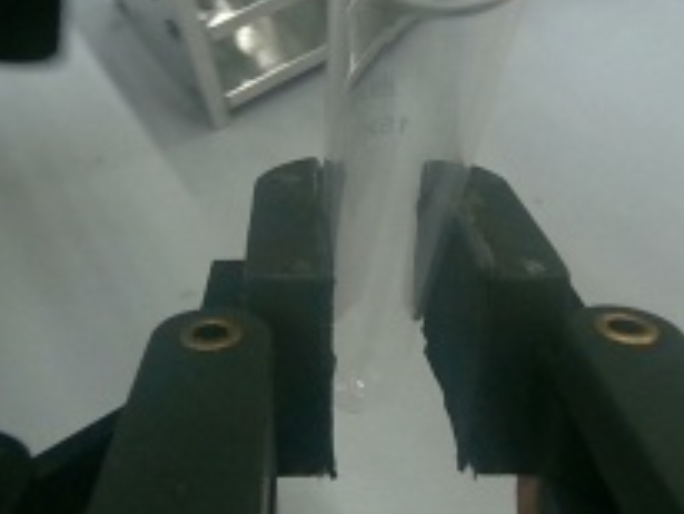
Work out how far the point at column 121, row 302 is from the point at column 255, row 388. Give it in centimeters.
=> About 16.8 cm apart.
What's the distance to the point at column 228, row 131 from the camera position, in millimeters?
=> It's roughly 259 mm from the lens.
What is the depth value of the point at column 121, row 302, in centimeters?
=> 22.2 cm or so.
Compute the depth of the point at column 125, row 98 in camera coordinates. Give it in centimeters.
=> The camera is 27.4 cm from the point at column 125, row 98.
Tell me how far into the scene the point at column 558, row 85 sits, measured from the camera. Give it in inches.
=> It's about 10.1 in away.
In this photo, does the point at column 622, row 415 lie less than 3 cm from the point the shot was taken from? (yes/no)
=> No.
